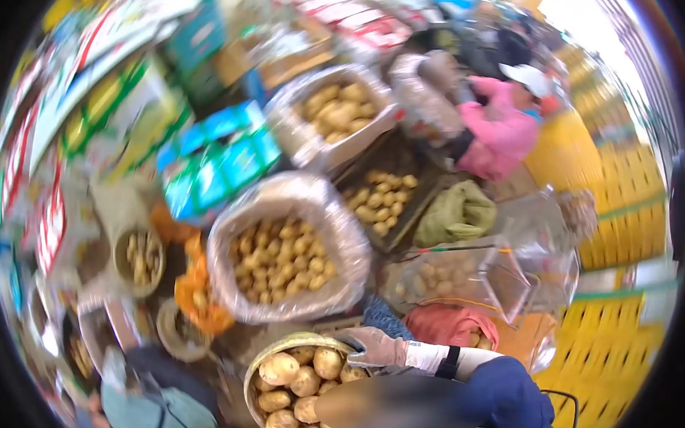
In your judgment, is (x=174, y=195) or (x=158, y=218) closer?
(x=174, y=195)

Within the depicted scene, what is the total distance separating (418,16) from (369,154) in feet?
3.69

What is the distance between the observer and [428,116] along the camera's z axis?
3.721 ft

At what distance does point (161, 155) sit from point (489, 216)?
4.596 ft

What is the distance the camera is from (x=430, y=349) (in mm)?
338

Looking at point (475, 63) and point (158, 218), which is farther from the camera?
point (475, 63)

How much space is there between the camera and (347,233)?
2.663 ft

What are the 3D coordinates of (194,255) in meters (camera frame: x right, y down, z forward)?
(-0.680, 0.196, 0.888)

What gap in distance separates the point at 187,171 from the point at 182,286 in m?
0.46

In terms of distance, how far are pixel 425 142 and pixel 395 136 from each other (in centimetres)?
19.6

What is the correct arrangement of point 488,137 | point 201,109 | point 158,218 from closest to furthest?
point 158,218 → point 488,137 → point 201,109

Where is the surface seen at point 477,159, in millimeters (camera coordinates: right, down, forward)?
(731, -292, 1064)

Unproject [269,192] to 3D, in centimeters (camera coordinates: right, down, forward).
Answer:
(-25.6, -7.5, 77.9)

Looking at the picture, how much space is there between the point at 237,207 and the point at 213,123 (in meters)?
0.37

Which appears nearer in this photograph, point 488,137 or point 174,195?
point 174,195

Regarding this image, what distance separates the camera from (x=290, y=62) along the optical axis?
0.90 metres

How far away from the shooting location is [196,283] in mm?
763

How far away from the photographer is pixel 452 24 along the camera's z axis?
4.040 ft

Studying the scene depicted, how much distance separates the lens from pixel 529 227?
74.0cm

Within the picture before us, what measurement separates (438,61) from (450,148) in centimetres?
53.2

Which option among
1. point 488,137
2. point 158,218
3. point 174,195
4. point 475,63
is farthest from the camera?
point 475,63

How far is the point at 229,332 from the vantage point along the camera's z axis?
33.80 inches

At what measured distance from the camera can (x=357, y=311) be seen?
104.8cm
